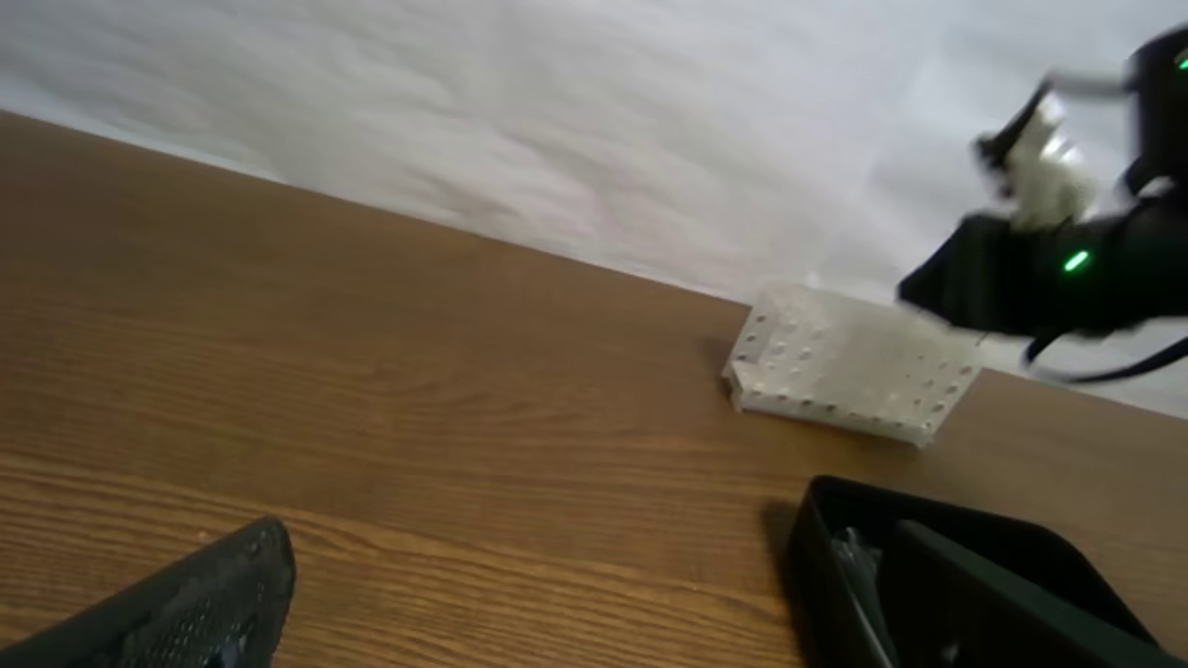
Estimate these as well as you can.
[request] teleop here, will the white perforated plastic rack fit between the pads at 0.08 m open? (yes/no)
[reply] no
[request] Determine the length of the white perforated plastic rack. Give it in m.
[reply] 0.191 m
